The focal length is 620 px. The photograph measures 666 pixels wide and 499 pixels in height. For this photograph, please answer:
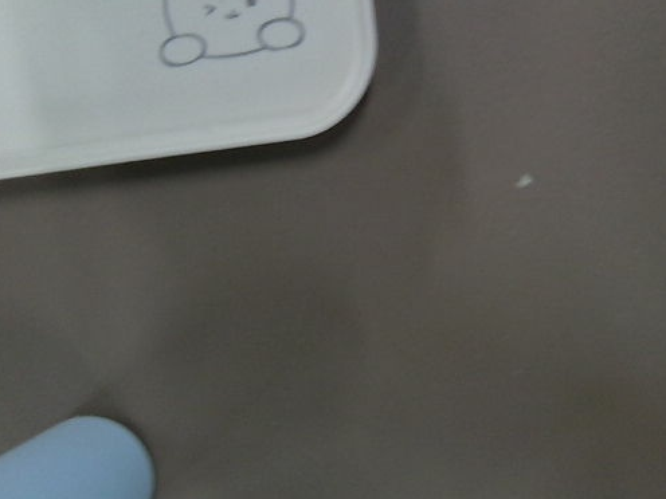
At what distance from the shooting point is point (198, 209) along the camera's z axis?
266 millimetres

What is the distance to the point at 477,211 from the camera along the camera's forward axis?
0.812ft

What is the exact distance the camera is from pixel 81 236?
0.277 metres

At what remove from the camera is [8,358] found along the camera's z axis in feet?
0.968

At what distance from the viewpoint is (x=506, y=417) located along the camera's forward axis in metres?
0.263

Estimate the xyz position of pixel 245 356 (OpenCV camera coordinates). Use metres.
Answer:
(-0.038, 0.047, 0.276)

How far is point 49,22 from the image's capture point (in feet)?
0.848

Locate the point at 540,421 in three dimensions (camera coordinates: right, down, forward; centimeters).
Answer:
(8.7, 7.2, 26.1)

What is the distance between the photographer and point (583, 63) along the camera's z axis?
0.754 feet

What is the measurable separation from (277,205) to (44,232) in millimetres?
106

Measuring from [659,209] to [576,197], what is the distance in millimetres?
32

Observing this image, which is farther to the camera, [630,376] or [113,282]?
[113,282]

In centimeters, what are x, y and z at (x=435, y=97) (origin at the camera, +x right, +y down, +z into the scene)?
(4.0, -6.0, 24.1)

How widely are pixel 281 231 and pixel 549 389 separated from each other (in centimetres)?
13.0

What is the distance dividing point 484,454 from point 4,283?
226 mm

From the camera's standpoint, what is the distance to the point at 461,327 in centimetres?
25.8

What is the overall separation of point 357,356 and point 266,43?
135mm

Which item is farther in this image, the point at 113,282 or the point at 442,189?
the point at 113,282

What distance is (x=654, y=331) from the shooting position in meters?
0.246

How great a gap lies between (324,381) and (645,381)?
13.3 cm
